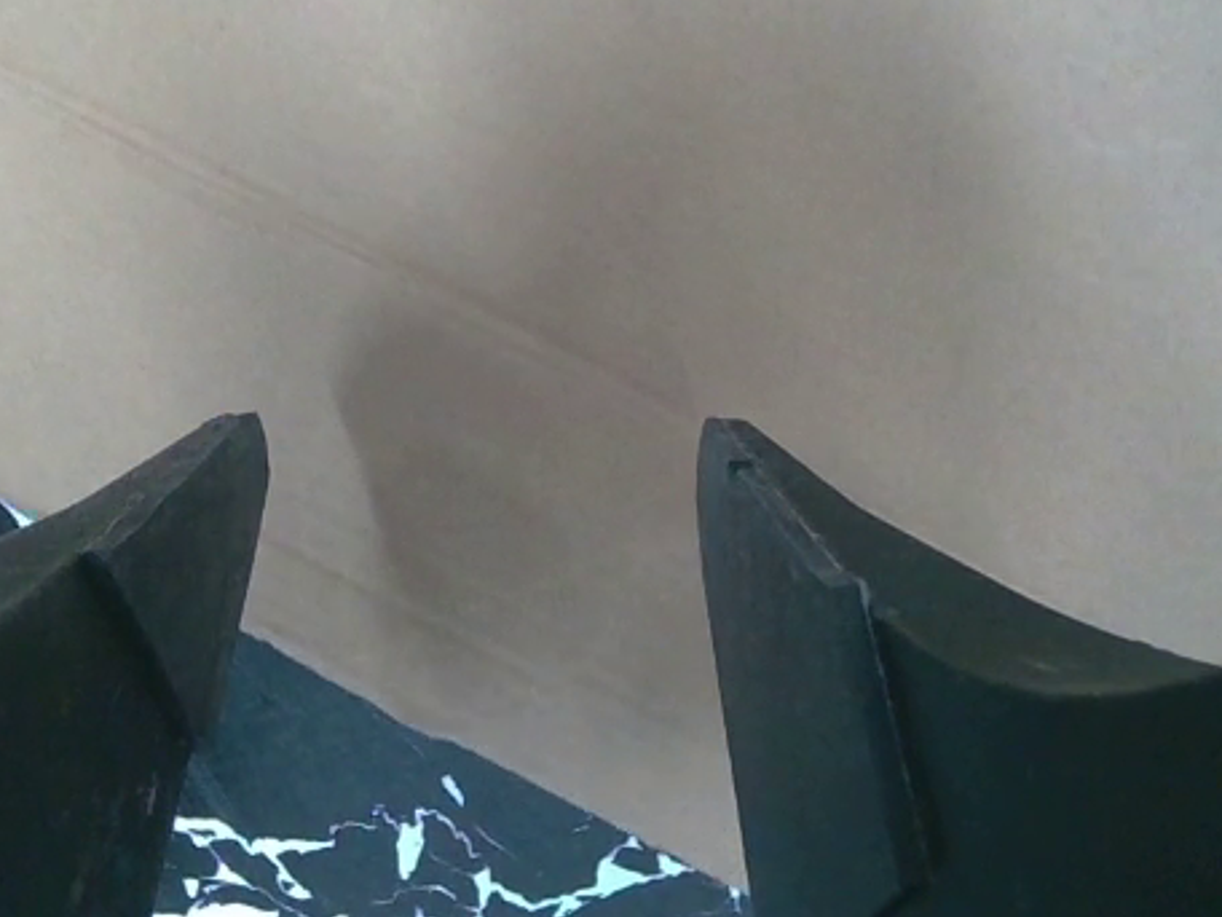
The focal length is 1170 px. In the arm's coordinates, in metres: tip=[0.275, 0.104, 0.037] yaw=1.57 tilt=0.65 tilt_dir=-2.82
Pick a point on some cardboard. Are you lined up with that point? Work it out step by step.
Cardboard: pixel (944, 60)
Going straight down, the gripper lands at: (515, 383)
Error right in the picture ≈ 0.056 m
Error up in the picture ≈ 0.048 m
Picture right, in the arm's axes = (cos(yaw), sin(yaw)) = (cos(1.57), sin(1.57)) = (0.001, 1.000)
Picture up, in the arm's axes = (-sin(yaw), cos(yaw)) = (-1.000, 0.001)
Move = error right * picture right + error up * picture up = 0.056 * (0.001, 1.000) + 0.048 * (-1.000, 0.001) = (-0.048, 0.056) m
New position = tip + move = (0.275, 0.104) + (-0.048, 0.056) = (0.227, 0.160) m
Distance to move = sqrt((-0.048)^2 + 0.056^2) = 0.074 m
Lined up (within 0.02 m)? 0.074 >= 0.02, so no
